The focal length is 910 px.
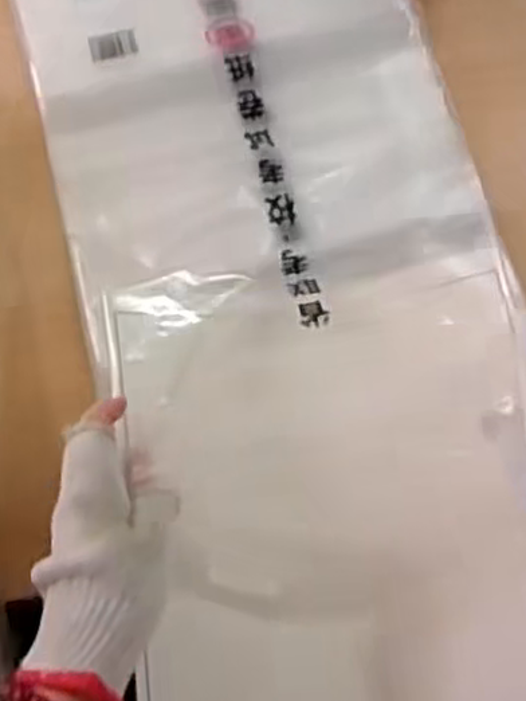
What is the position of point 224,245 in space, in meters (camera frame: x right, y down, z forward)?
(-0.025, -0.070, 0.596)

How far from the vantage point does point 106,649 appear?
0.44 metres

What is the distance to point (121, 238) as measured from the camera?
594mm

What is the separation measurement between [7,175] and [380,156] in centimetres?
27.4

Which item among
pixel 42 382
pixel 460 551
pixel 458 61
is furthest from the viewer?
pixel 458 61

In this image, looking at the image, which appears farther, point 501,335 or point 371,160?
point 371,160

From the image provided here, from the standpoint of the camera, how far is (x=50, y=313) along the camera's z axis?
0.62 metres

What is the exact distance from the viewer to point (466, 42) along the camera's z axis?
0.69m

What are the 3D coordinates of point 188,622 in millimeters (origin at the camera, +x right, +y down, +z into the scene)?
(-48, 169, 591)

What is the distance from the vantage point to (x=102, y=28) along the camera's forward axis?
2.204ft

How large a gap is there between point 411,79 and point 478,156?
7.6 centimetres

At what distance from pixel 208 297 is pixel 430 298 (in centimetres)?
14.0

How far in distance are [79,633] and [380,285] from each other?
0.923 ft

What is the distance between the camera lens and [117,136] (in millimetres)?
630

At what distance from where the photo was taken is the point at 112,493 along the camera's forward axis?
0.47m

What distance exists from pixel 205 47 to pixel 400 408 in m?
0.30

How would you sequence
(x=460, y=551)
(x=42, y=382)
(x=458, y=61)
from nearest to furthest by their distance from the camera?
(x=460, y=551)
(x=42, y=382)
(x=458, y=61)

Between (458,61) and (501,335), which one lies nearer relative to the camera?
(501,335)

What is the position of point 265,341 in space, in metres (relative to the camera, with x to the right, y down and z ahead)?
(0.001, -0.006, 0.588)

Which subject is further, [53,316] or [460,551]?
[53,316]

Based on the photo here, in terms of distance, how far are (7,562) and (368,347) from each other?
0.26 m

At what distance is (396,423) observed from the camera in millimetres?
571

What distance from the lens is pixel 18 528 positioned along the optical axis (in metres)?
0.56
